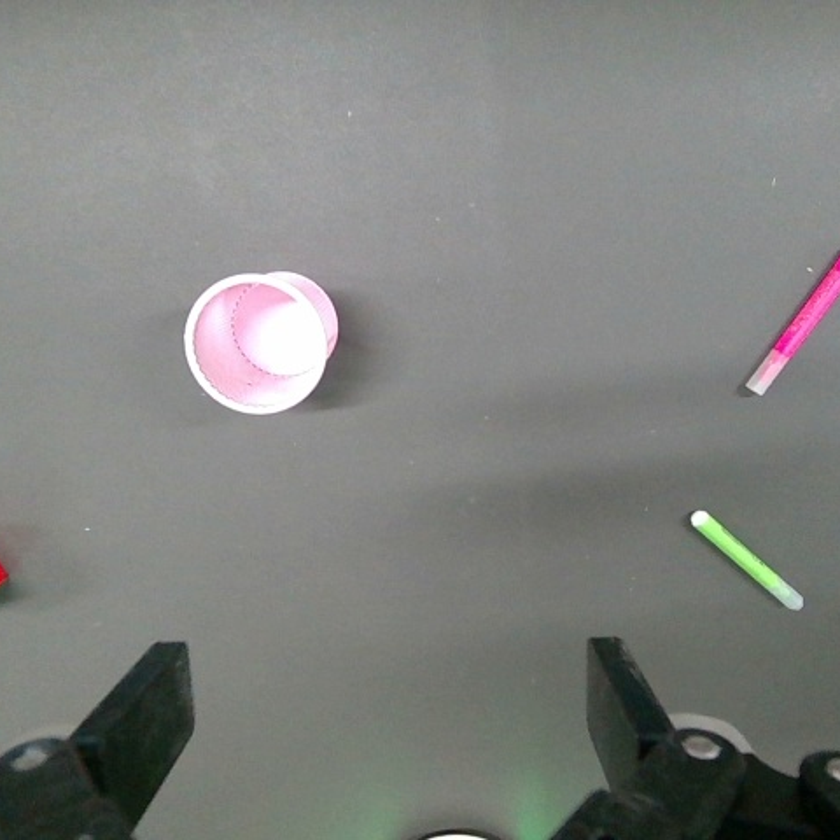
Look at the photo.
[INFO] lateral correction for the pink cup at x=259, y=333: Left
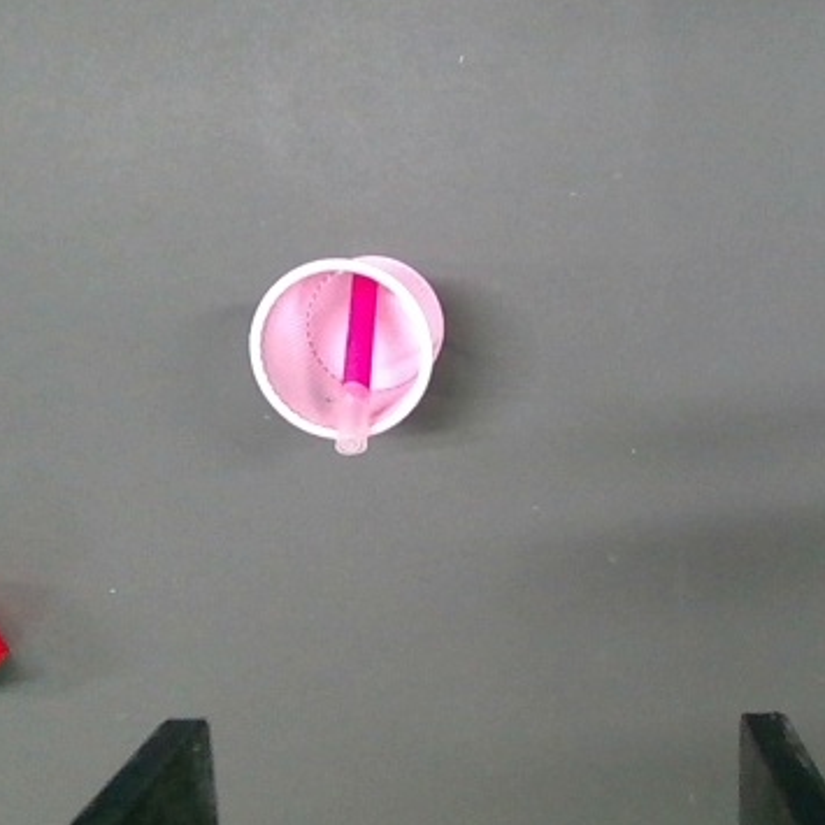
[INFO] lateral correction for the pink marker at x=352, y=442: Left
